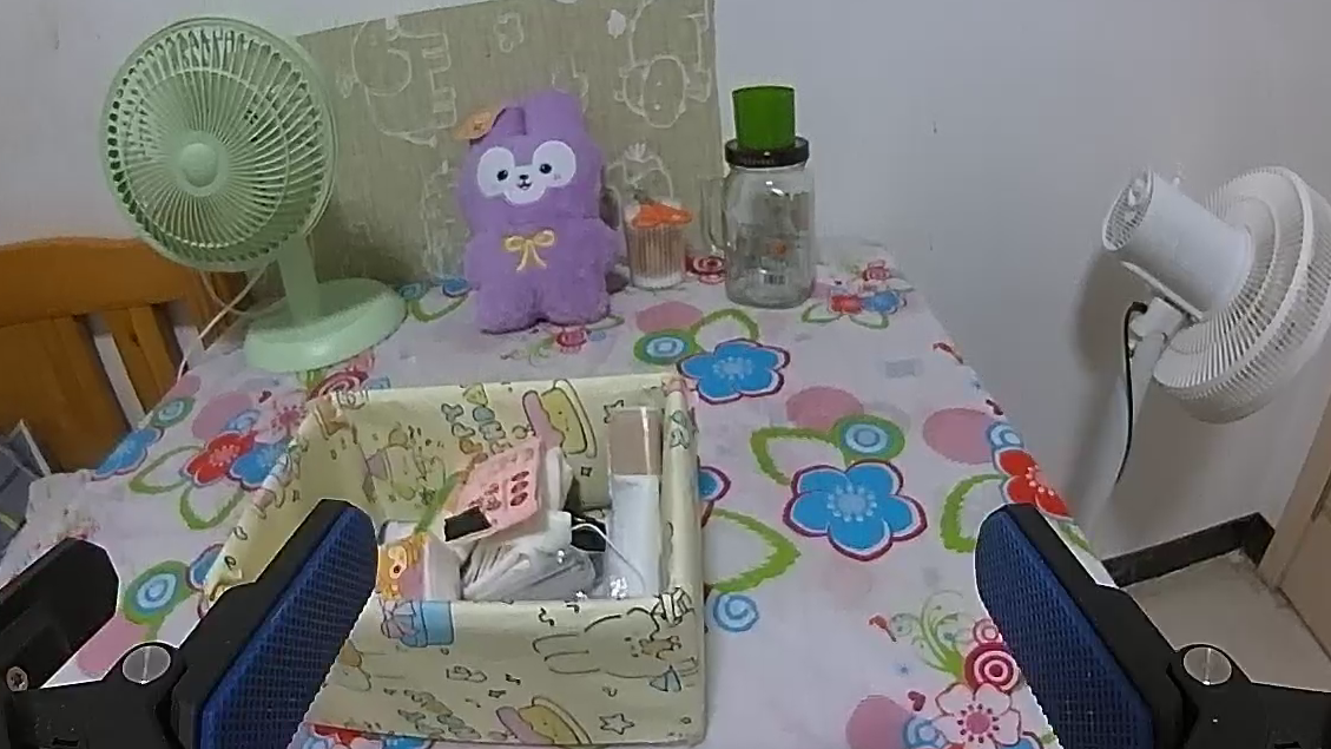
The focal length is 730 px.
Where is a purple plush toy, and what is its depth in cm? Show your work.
Location: (538, 221)
Edges: (463, 218), (602, 205)
Size in the image = sqrt((602 - 463)^2 + (218 - 205)^2) = 140 px
Actual size: about 12.6 cm
Depth = focal length * actual size / size in the image = 730 * 12.6 / 140 = 65.7 cm
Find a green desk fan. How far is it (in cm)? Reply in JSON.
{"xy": [231, 190], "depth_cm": 47.9}
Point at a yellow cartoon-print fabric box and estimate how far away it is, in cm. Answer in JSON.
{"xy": [538, 654], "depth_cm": 23.0}
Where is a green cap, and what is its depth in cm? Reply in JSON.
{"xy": [763, 118], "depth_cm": 56.8}
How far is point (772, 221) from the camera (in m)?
0.597
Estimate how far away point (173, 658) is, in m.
0.063
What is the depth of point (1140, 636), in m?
0.068
